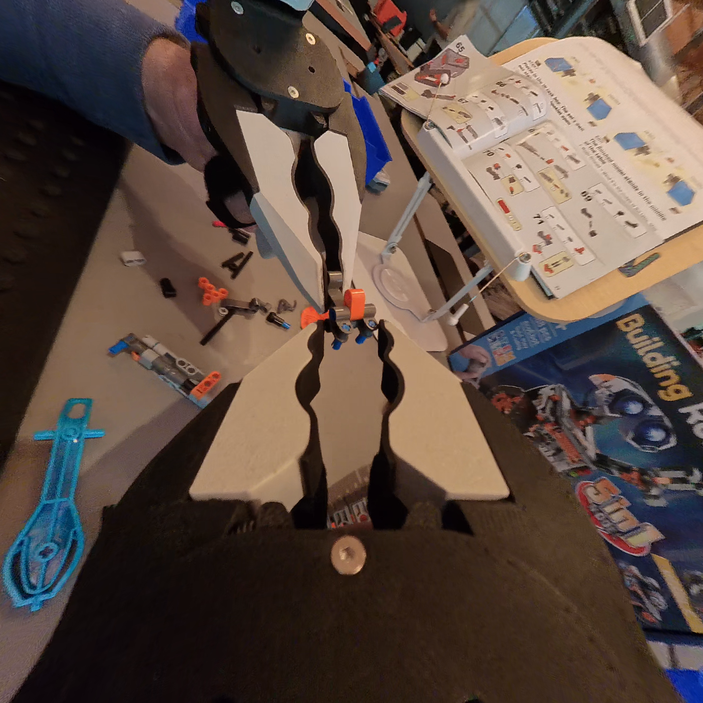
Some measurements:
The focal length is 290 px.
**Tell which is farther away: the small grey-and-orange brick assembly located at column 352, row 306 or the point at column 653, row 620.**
The point at column 653, row 620.

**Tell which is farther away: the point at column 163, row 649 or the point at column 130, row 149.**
The point at column 130, row 149.

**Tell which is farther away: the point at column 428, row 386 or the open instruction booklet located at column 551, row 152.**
The open instruction booklet located at column 551, row 152.

